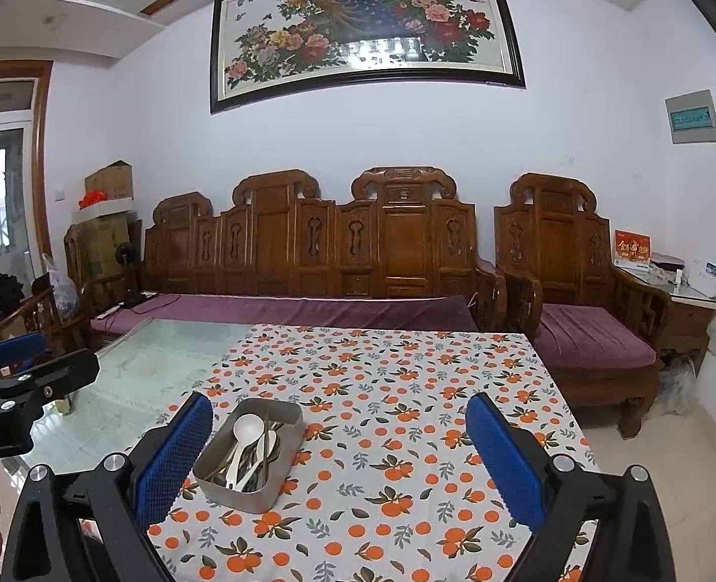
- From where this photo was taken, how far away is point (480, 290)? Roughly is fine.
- 1.22 metres.
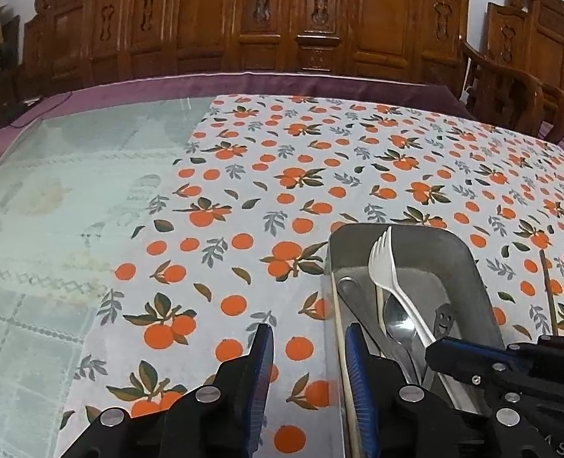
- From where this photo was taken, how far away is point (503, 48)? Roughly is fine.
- 0.97 metres.
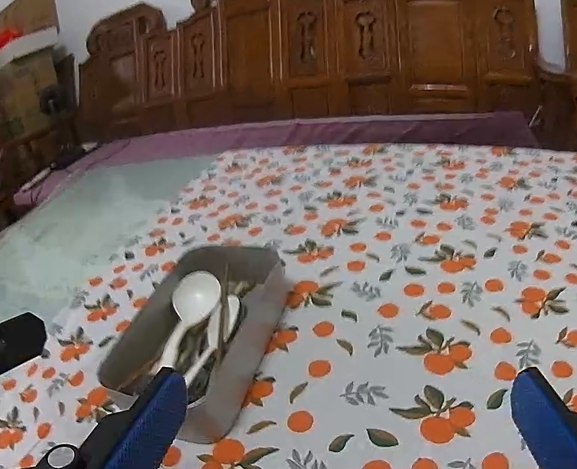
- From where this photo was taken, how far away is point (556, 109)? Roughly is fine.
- 0.81 metres.
